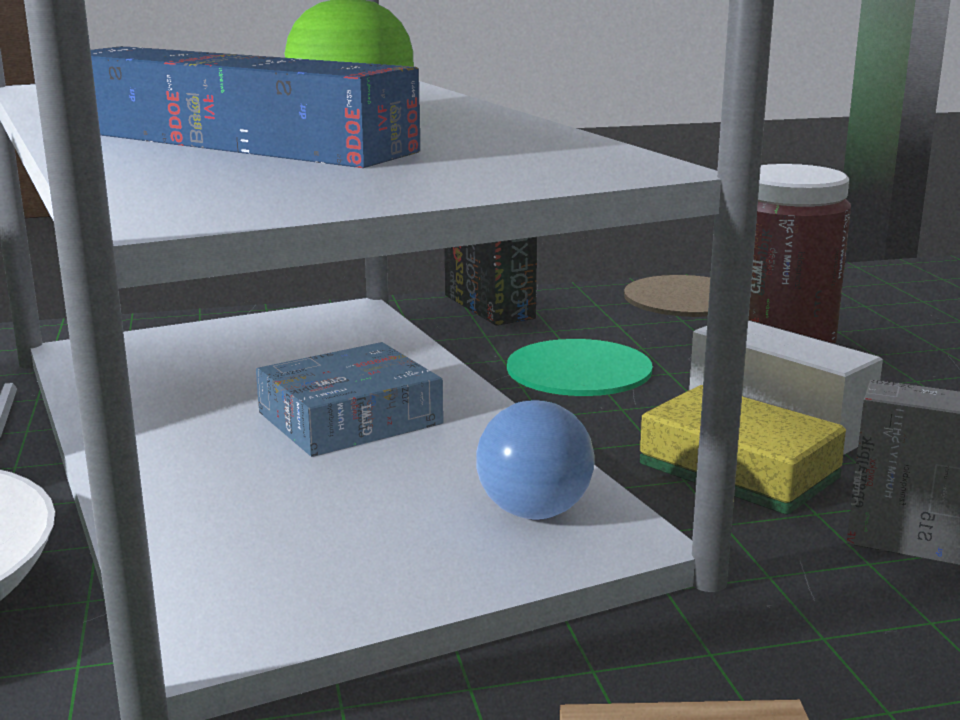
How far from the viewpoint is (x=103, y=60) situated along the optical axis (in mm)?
553

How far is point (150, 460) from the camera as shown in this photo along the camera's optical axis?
63.0 cm

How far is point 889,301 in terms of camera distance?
3.062 ft

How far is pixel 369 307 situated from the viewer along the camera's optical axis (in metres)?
0.88

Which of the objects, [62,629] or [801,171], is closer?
[62,629]

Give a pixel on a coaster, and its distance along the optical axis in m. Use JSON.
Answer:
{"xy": [671, 295], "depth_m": 0.937}

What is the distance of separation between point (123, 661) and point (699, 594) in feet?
0.83

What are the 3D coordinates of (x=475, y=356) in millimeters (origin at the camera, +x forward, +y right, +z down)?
(819, -3, -2)

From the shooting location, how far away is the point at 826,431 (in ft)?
2.04

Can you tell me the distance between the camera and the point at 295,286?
3.06 metres

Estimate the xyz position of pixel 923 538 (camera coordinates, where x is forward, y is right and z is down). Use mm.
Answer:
(554, 210, 84)

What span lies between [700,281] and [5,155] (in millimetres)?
539

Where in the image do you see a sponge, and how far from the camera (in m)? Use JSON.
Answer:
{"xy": [768, 449], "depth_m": 0.601}

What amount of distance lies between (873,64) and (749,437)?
1574 millimetres

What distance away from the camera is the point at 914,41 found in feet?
6.19

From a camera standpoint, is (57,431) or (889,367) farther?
(889,367)

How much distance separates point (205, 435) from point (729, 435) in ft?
1.00

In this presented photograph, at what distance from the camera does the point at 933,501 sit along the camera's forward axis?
54.6 cm

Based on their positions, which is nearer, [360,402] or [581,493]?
[581,493]
